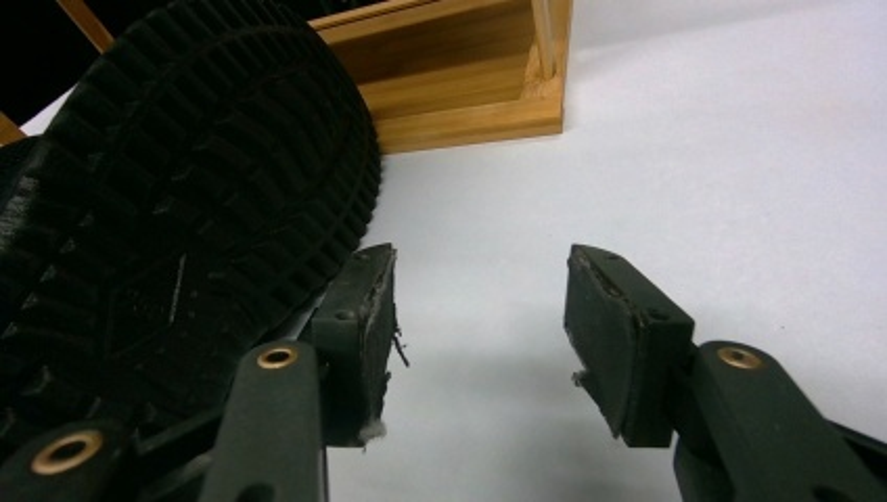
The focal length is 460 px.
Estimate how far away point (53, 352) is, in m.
0.105
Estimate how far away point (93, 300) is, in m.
0.113
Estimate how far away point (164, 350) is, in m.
0.127
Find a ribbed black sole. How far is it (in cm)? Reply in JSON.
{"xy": [189, 201], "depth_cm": 13.4}
